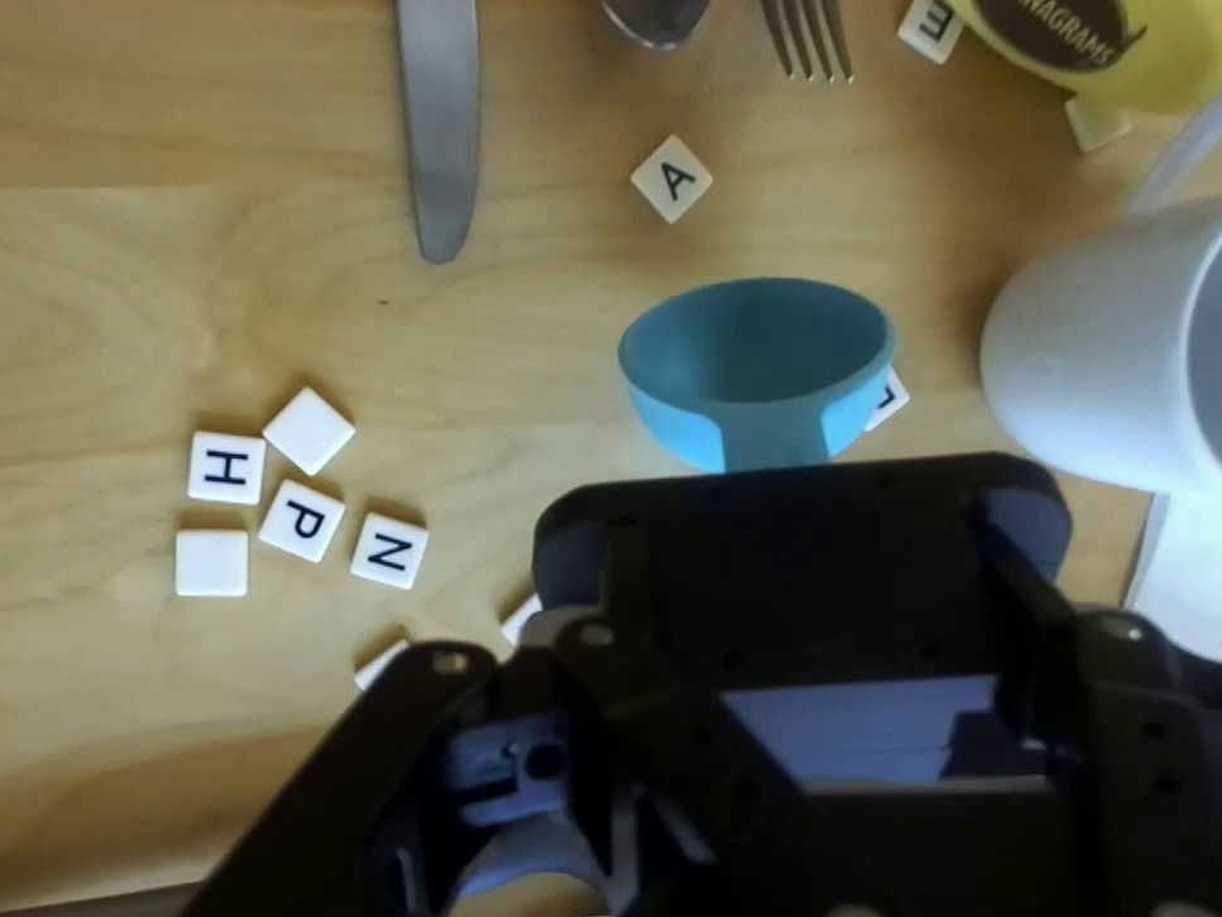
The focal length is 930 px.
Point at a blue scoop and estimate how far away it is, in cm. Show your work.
Pixel: (756, 361)
Edges: (629, 385), (891, 361)
Apparent span = sqrt((891 - 629)^2 + (385 - 361)^2) = 263 px
Actual span ≈ 5.7 cm
Depth = focal length * actual span / apparent span = 930 * 5.7 / 263 = 20.2 cm
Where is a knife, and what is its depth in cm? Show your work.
Pixel: (439, 46)
Edges: (407, 132), (478, 127)
Apparent span = sqrt((478 - 407)^2 + (132 - 127)^2) = 71 px
Actual span ≈ 2.0 cm
Depth = focal length * actual span / apparent span = 930 * 2.0 / 71 = 26.2 cm
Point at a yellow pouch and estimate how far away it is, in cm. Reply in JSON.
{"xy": [1146, 55], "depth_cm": 28.0}
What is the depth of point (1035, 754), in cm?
13.7
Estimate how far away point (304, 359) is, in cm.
26.6
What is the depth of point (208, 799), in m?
0.272
